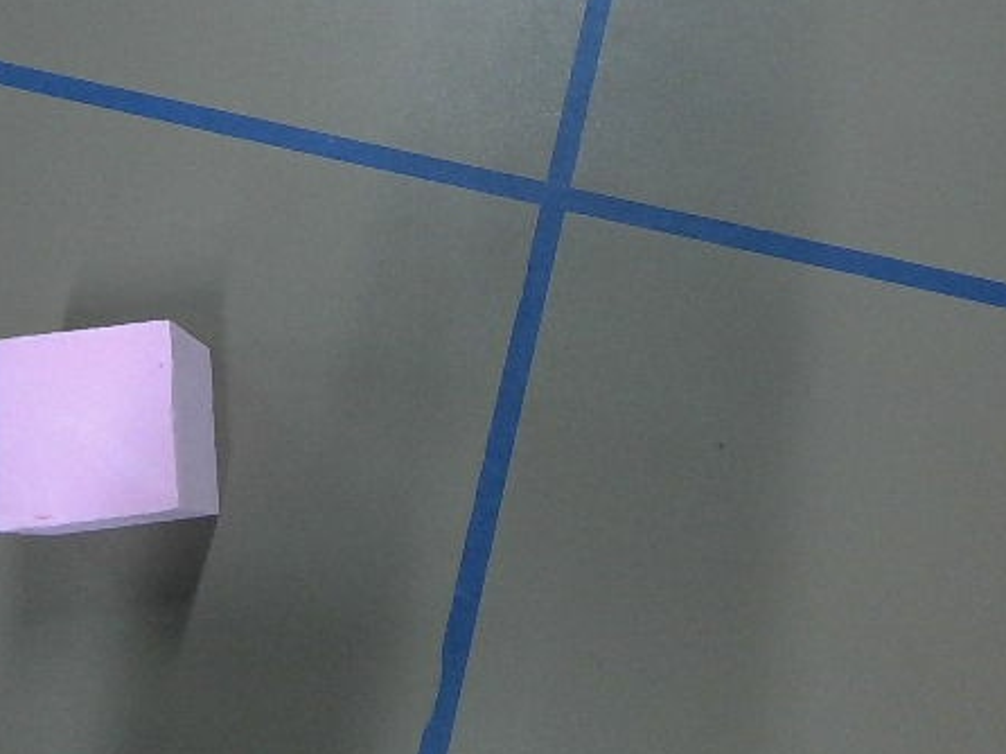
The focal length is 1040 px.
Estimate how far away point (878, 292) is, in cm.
41.2
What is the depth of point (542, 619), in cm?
37.9
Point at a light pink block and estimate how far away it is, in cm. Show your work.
Pixel: (100, 416)
Endpoints: (94, 331), (106, 527)
Size in pixels = √((106 − 94)² + (527 − 331)²) = 196 px
Actual size ≈ 6.4 cm
Depth = focal length × actual size ÷ size in pixels = 1040 × 6.4 ÷ 196 = 34.0 cm
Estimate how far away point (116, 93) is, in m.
0.43
